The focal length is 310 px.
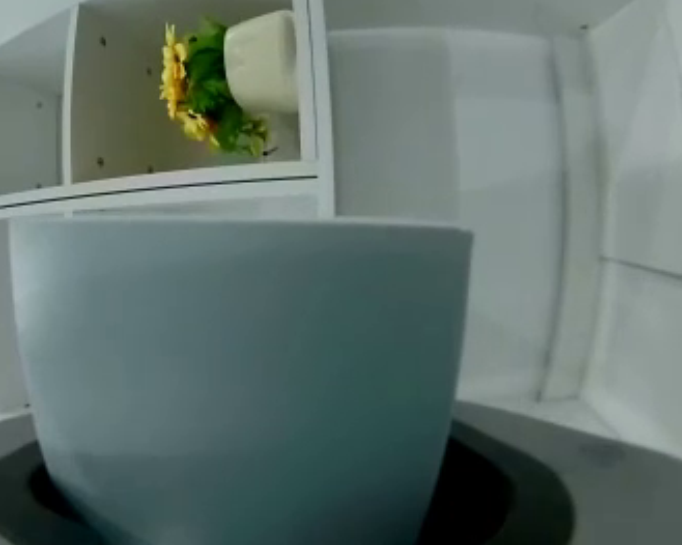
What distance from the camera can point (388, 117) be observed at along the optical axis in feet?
1.668

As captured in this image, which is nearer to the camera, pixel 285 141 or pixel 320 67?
pixel 320 67

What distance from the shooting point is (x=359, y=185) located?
0.533 m

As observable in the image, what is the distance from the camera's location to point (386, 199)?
0.537 metres

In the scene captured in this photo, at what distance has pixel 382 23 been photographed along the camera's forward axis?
0.451 m

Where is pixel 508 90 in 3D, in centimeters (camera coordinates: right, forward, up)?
(30.8, 49.3, 30.7)

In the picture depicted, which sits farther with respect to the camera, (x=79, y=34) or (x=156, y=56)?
(x=156, y=56)

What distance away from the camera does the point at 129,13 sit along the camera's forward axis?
11.58 inches

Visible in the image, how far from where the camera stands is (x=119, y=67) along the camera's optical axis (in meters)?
0.348

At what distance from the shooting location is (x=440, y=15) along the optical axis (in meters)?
0.425

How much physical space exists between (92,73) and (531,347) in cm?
87.2

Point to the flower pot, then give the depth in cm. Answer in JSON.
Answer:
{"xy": [253, 71], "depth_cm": 28.0}

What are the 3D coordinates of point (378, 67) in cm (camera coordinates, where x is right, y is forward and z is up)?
(7.9, 48.9, 34.9)

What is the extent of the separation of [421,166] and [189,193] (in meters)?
0.387

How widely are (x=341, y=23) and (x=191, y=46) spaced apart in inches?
11.53

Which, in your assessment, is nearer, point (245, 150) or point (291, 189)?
point (291, 189)

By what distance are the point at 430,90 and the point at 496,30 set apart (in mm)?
171

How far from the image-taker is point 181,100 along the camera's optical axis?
286 mm
